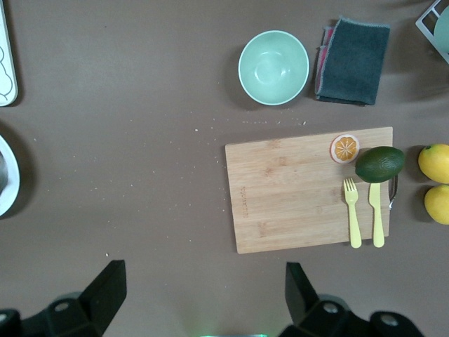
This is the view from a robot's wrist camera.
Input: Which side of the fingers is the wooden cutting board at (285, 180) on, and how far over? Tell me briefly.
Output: Roughly 13.4 centimetres to the right.
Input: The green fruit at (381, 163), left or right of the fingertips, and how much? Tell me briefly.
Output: 29.0 centimetres to the right or so.
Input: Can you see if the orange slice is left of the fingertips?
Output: nope
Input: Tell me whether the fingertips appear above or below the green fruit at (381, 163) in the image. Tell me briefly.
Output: The fingertips appear below the green fruit at (381, 163) in the image.
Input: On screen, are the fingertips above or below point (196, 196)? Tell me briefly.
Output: The fingertips appear below point (196, 196) in the picture.
